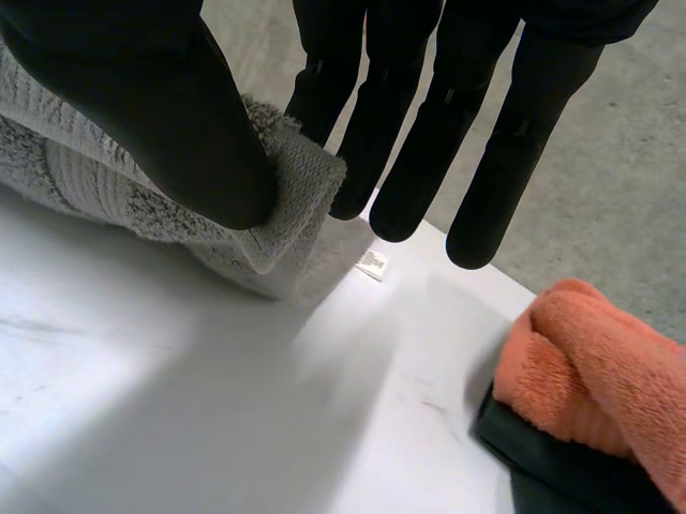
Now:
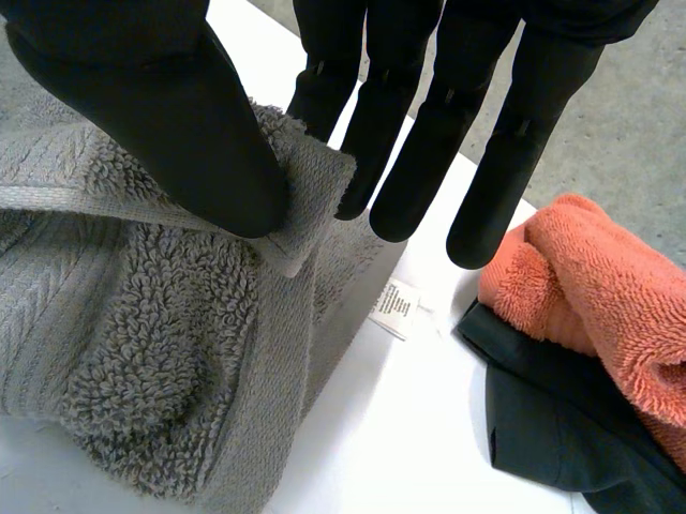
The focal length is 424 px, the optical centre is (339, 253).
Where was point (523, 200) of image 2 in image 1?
[512, 280]
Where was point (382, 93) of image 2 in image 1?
moved
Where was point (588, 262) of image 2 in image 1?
[613, 359]
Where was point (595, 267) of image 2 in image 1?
[622, 364]
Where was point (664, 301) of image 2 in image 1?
out of view
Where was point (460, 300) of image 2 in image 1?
[472, 392]
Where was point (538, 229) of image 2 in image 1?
[546, 318]
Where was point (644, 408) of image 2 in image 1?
out of view
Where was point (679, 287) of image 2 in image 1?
out of view
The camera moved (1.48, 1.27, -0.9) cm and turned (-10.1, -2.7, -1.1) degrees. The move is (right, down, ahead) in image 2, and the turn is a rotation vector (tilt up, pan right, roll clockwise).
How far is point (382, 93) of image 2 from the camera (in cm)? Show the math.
Match in image 1: it moved, so can't triangulate
Depth by eye ≈ 12.9 cm
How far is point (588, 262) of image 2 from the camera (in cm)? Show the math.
Match in image 1: (613, 359)
Lens distortion: small
Without the rotation = (613, 359) rotated by (10.1, 2.7, 1.1) degrees = (632, 290)
Shift in x = 632 − 588 = 44 px
Pixels from centre = 632 − 339 = 293 px
Depth = (focal length × move right − pixels from centre × move ahead) / shift = (424 × 1.48 − 293 × (-0.9)) / 44 = (627.52 − (-263.7)) / 44 = 891.22 / 44 = 20.3 cm
